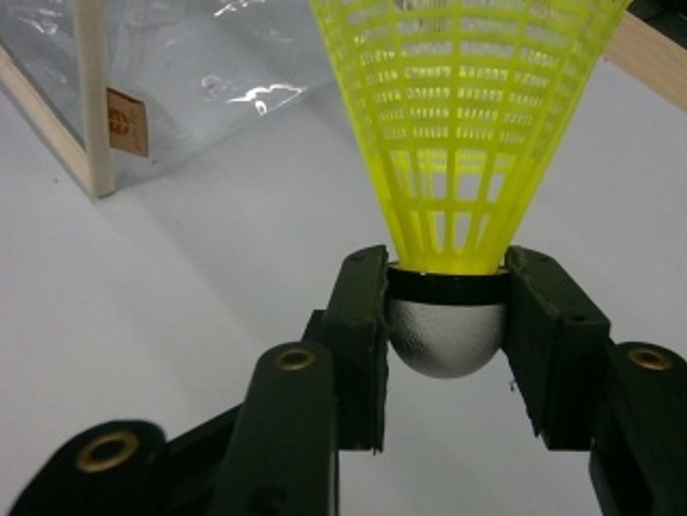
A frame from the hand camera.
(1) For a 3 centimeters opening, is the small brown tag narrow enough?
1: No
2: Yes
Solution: 2
